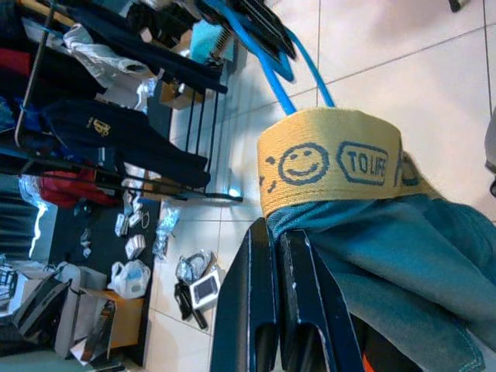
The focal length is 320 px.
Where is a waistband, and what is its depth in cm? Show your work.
Position in the image: (333, 163)
Endpoints: (341, 109), (351, 199)
Apparent span = √((351 - 341)² + (199 - 109)²) = 91 px
Actual span ≈ 3.1 cm
Depth = focal length × actual span / apparent span = 320 × 3.1 / 91 = 10.9 cm
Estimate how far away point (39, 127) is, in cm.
111.5
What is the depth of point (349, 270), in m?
0.114
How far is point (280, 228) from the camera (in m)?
0.096
